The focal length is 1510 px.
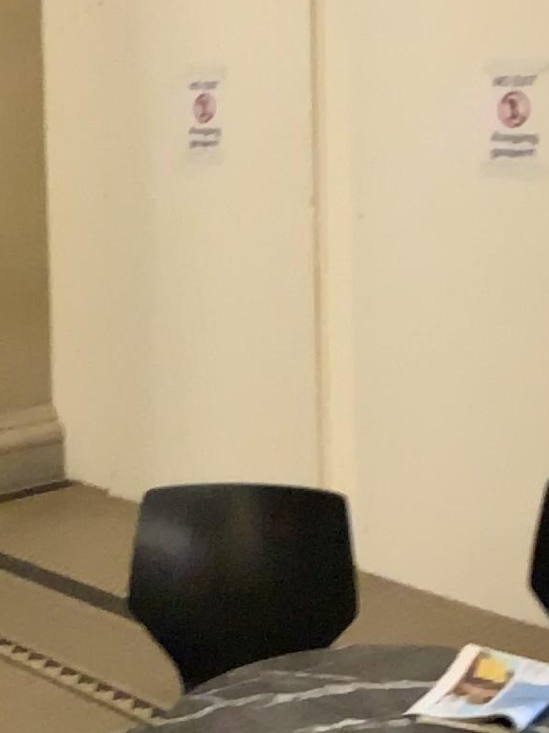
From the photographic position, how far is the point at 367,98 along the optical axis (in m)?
4.85

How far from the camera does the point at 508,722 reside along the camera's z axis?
2.11 metres

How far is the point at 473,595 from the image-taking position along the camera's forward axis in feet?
15.6

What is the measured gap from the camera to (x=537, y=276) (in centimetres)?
447

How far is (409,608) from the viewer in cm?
471

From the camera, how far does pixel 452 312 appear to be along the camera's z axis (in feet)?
15.5
